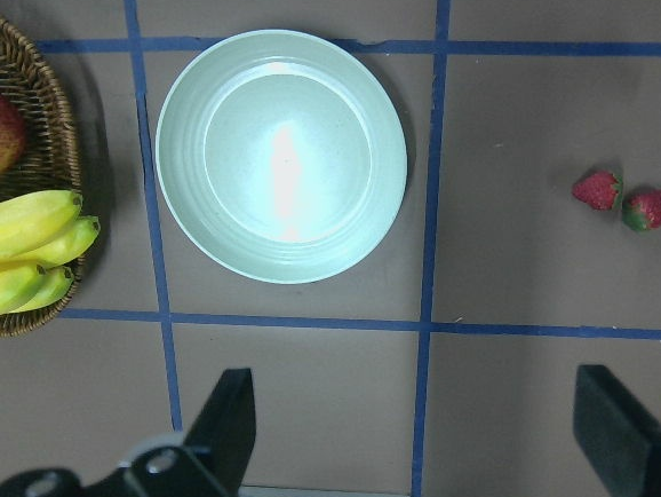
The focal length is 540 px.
Input: Horizontal and vertical move so the jaws point at the strawberry located at (600, 190) in centimetres? Digits only. Use signs: + is left and down.
Output: [-15.5, -2.9]
Input: Is the gripper to the left of the plate located at (280, 150) in the image? Reply YES or NO.
Output: NO
Input: Up or down, going by the wrist camera, to point the end effector at the plate located at (280, 150)?
Output: up
Input: would 20 cm of forward travel leave the gripper short of the strawberry located at (600, 190)
Reply YES or NO.
Output: YES
